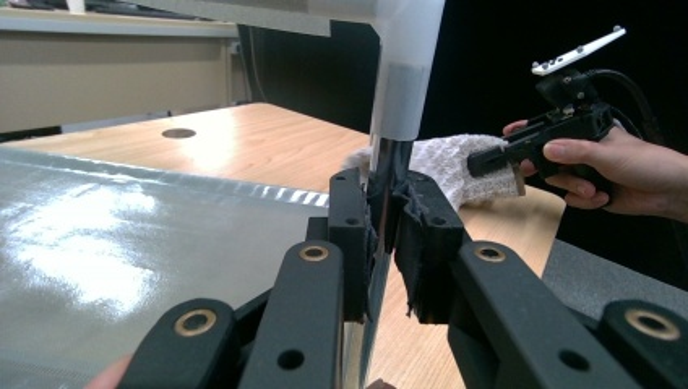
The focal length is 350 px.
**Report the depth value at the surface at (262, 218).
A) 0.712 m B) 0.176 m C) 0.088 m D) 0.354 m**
D

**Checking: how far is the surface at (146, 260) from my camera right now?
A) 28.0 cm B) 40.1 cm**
A

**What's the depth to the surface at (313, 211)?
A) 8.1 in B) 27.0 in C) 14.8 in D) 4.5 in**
C

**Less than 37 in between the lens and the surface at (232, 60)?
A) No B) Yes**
A

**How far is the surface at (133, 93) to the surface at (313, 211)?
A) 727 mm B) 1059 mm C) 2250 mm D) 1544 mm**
D

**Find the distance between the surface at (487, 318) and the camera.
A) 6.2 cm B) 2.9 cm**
A

